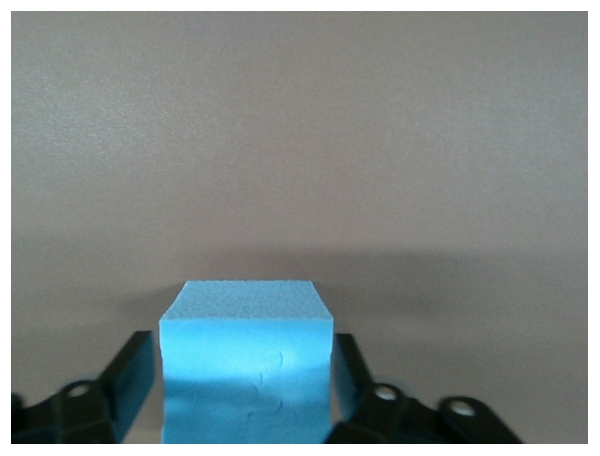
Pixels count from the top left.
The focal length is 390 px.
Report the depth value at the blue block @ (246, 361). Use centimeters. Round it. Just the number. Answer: 13
